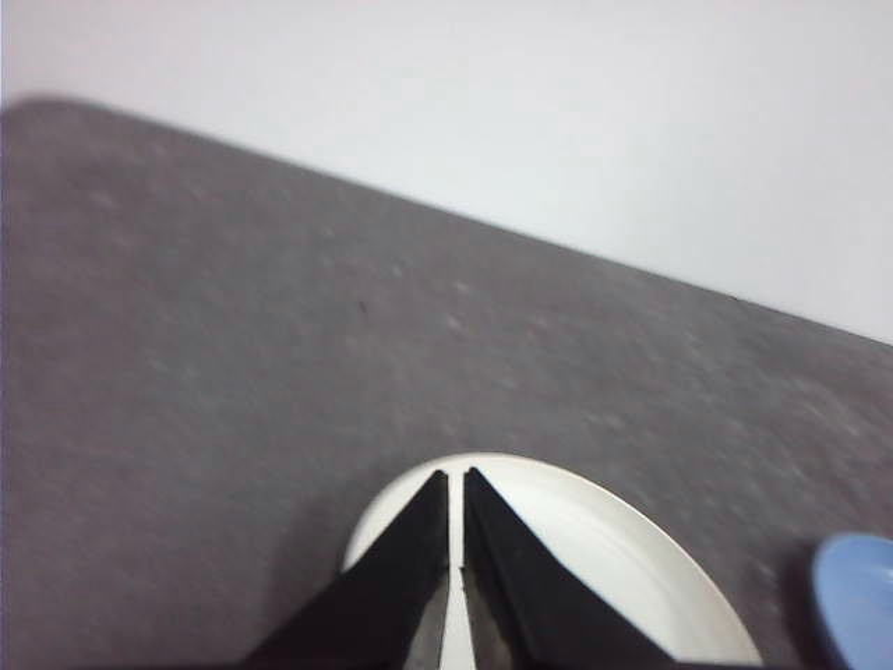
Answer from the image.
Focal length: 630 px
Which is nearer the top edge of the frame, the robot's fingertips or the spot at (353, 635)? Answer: the robot's fingertips
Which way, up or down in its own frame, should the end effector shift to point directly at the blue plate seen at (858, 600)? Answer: down
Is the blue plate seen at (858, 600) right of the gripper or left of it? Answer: right
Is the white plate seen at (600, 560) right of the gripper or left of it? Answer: right
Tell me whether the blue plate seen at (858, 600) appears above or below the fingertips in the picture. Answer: below
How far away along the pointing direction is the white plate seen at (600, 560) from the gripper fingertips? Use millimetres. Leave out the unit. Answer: 180
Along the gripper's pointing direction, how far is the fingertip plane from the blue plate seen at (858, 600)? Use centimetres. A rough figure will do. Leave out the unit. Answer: 20
